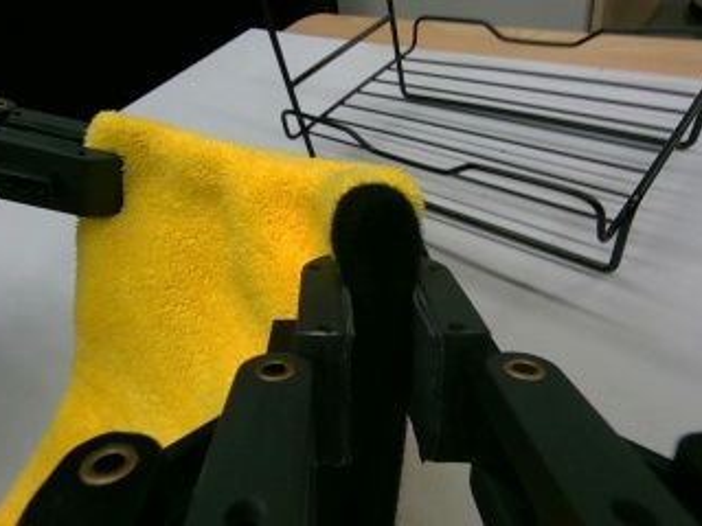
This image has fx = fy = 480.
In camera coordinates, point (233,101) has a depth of 17.6 inches.
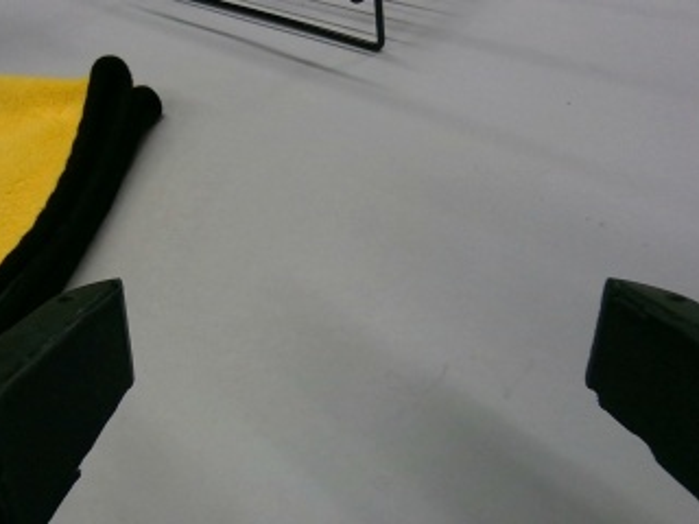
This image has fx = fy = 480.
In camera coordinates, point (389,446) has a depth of 5.4 inches.
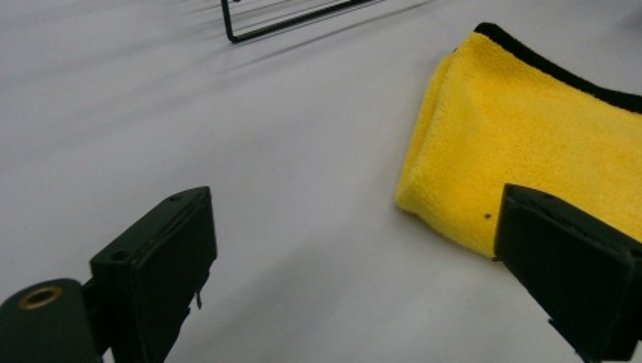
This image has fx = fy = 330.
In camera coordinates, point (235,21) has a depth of 9.6 inches.
